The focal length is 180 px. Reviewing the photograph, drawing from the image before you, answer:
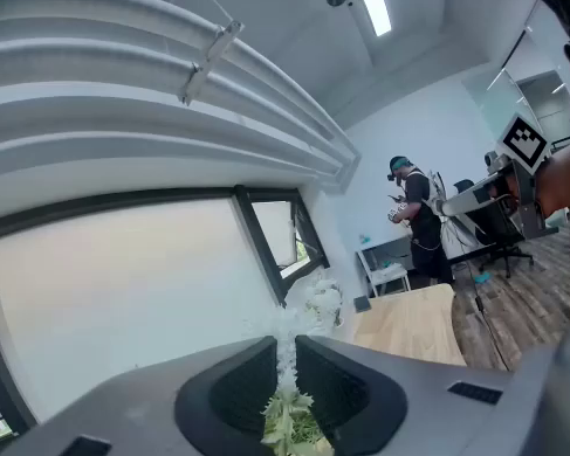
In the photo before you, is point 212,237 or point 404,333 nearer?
point 404,333

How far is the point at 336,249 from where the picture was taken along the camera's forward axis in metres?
1.912

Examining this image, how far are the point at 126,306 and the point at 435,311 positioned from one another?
128.7 cm

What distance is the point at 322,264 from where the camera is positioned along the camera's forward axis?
1.984 m

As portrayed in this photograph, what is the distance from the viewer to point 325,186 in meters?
2.155

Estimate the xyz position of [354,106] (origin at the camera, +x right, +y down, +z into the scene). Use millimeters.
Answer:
(1047, -1879, 2409)

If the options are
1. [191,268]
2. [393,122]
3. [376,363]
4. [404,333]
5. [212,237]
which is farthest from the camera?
[393,122]

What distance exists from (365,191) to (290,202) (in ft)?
4.026

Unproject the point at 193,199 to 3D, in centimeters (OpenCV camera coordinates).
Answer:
(-58.9, -19.7, 107.9)

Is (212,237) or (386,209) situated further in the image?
(386,209)

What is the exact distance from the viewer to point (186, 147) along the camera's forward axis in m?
0.805

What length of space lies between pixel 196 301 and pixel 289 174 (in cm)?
126.4

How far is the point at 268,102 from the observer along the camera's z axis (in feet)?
3.169

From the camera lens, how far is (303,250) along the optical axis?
210.0cm

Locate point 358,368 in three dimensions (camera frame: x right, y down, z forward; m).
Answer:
(0.031, 0.057, 0.057)

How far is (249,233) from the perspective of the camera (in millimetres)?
1327

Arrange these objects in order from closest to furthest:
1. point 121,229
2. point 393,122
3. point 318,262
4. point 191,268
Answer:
point 121,229 → point 191,268 → point 318,262 → point 393,122

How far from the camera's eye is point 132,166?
61.9 cm

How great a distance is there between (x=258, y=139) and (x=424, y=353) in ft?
4.820

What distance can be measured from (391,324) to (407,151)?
2.512 m

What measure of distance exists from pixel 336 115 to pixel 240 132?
7.087 ft

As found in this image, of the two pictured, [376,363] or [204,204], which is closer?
[376,363]

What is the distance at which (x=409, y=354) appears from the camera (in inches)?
14.42
